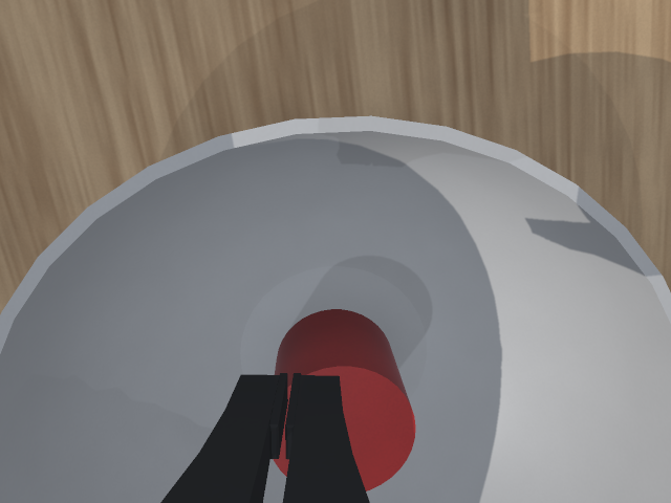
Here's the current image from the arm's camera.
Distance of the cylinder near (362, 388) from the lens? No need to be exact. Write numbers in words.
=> one hundred fifty-one millimetres
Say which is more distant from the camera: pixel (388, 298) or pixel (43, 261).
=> pixel (388, 298)
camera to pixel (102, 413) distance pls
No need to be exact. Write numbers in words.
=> one hundred sixty-two millimetres
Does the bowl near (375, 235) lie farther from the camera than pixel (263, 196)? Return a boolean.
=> true
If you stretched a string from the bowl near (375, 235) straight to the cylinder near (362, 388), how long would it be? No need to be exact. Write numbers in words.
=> fifty-six millimetres
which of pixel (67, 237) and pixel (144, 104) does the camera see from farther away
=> pixel (144, 104)
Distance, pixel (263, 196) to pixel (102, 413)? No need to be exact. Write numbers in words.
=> eighty-eight millimetres
